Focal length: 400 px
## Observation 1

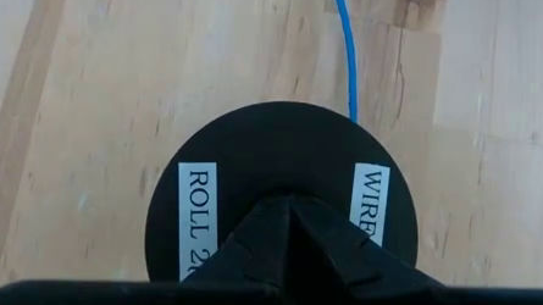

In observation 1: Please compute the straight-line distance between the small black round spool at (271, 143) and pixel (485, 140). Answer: around 0.076 m
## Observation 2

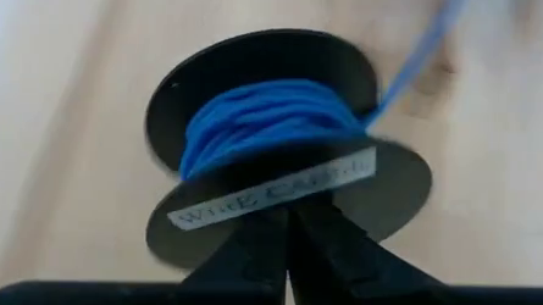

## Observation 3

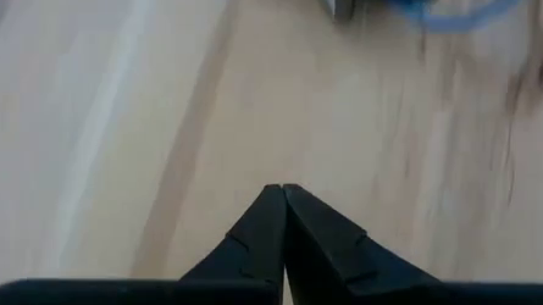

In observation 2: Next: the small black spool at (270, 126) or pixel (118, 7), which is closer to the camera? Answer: the small black spool at (270, 126)
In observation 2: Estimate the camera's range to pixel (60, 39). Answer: around 0.132 m
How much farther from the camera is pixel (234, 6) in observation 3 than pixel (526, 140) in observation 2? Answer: 0.033 m
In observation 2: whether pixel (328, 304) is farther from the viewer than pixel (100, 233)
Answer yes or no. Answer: no
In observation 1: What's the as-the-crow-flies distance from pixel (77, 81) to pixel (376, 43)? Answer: around 0.096 m
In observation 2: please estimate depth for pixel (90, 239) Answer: around 0.125 m
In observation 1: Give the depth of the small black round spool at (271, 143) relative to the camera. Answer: around 0.107 m
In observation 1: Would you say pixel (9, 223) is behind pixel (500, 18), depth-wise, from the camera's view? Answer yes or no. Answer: no
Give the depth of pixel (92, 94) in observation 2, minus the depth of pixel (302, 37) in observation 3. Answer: -0.044 m
